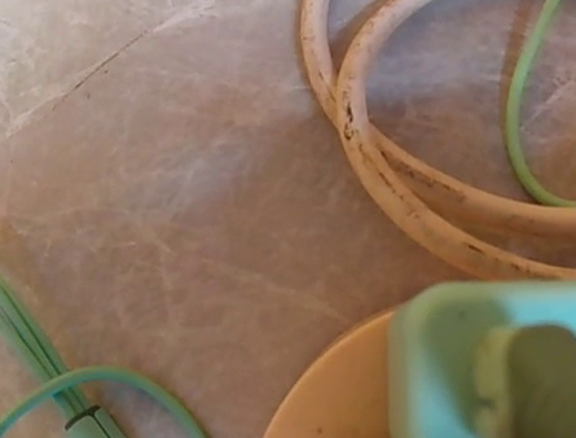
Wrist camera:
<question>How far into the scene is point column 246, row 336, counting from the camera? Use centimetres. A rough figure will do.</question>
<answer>13 cm</answer>
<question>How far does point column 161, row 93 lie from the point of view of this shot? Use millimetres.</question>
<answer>149 mm</answer>
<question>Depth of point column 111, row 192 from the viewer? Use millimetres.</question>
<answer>146 mm</answer>
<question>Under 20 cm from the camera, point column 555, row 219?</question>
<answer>yes</answer>
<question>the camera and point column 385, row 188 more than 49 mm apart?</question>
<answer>yes</answer>
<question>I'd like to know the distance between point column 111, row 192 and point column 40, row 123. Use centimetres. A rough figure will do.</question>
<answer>4 cm</answer>
